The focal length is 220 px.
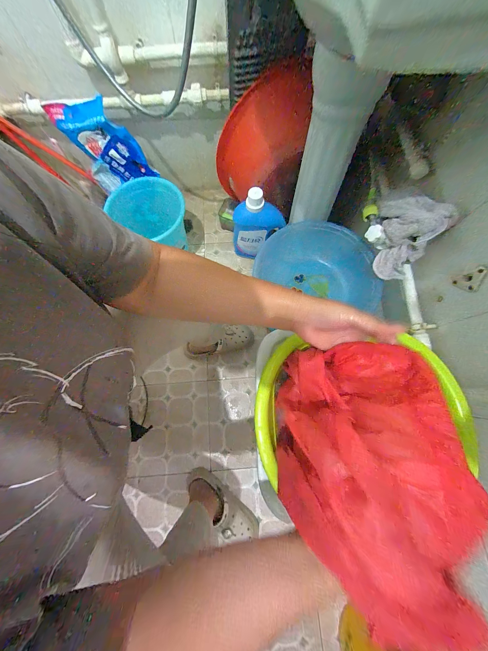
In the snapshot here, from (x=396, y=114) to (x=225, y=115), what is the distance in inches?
21.61

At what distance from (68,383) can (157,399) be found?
635 mm

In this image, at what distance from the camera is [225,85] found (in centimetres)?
64.7

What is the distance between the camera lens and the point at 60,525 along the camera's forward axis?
0.602 ft

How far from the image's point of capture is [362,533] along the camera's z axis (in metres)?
0.171

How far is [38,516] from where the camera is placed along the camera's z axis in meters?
0.174

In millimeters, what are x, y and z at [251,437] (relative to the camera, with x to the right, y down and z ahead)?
(27, 391, 752)

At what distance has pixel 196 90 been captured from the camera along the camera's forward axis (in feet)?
2.173

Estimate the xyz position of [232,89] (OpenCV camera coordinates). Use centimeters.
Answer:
(-3.4, -70.5, 64.3)

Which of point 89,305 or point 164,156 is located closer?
point 89,305

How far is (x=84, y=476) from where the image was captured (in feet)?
0.695

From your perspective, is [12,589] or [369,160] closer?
[12,589]

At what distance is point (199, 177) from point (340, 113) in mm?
627

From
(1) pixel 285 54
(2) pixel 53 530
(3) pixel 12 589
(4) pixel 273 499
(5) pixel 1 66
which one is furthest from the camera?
(5) pixel 1 66

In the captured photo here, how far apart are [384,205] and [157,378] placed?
86.6 cm

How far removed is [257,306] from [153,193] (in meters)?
0.787

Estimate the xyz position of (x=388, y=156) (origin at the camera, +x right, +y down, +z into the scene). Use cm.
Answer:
(33.9, -39.6, 50.5)

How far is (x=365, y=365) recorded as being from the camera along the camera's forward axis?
0.272 metres

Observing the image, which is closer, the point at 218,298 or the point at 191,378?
the point at 218,298

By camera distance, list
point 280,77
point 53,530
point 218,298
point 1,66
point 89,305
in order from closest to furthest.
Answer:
point 53,530, point 89,305, point 218,298, point 280,77, point 1,66

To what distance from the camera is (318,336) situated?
0.999 feet

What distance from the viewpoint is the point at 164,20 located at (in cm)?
59.0

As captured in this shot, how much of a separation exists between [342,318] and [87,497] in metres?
0.332
